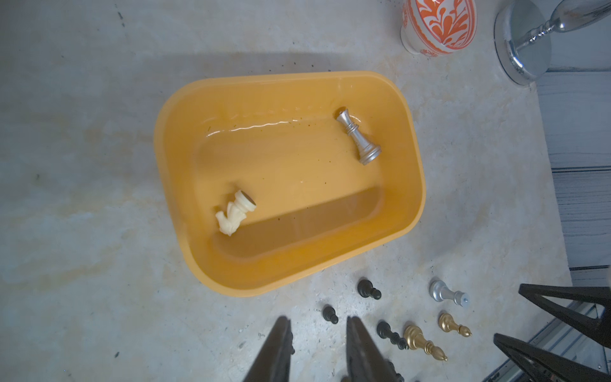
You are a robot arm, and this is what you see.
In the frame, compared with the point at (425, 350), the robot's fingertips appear higher.
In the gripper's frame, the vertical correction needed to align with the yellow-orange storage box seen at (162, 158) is 4.3 cm up.
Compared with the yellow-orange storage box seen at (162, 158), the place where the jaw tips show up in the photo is lower.
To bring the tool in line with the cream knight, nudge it left.
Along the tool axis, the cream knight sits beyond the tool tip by 12.0 cm.
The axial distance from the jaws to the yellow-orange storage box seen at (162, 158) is 8.7 cm.
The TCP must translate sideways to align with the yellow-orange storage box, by 10.7 cm to the left.
